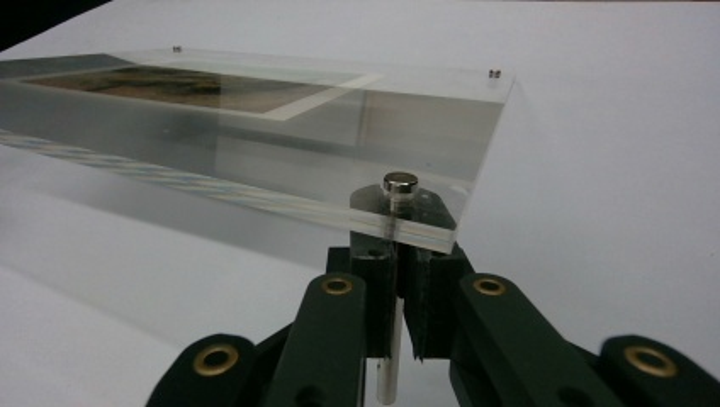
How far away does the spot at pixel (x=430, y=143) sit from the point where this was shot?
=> 8.8 in
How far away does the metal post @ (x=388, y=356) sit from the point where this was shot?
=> 3.3 in
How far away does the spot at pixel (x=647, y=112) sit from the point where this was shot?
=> 8.9 in
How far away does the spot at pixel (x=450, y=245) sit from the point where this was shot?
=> 3.1 in
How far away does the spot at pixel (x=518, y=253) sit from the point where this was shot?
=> 6.6 in
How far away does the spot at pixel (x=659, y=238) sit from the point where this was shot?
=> 6.5 in
